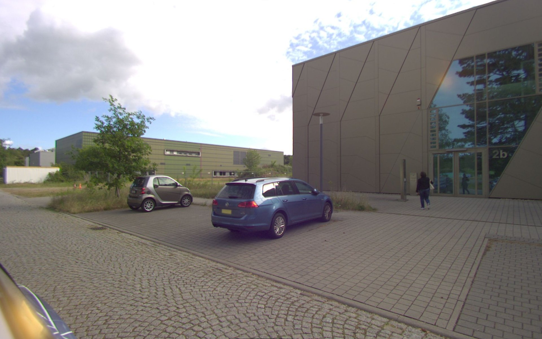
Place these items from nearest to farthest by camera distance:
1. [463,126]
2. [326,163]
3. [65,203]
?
1. [65,203]
2. [326,163]
3. [463,126]

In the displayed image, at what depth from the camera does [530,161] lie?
1340 centimetres

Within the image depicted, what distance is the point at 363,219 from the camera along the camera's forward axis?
926 cm

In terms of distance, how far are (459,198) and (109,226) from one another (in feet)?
52.3

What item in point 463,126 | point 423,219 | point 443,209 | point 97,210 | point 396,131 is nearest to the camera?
point 423,219

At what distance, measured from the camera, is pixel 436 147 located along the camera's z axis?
16.0 m

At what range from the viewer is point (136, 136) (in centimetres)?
1618

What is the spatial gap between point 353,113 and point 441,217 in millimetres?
11277

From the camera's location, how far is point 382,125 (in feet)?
59.2

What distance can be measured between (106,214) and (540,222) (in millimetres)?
15415

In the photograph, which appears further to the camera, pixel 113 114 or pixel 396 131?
pixel 396 131

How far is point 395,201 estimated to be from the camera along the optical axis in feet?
45.5

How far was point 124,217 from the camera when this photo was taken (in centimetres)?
1092

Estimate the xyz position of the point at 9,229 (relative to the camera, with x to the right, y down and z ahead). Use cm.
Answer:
(-752, 173, 824)

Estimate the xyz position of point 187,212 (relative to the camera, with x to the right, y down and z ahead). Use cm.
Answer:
(-341, 182, 1217)

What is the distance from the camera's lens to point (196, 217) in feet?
35.3

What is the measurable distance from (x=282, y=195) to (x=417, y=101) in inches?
532

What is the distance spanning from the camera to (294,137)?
74.4ft

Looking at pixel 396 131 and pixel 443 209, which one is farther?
pixel 396 131

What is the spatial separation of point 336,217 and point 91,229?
8.01m

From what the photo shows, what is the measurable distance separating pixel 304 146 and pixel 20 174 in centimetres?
4249

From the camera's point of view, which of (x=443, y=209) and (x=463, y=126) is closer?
(x=443, y=209)

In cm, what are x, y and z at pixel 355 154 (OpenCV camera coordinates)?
(602, -92, 1917)
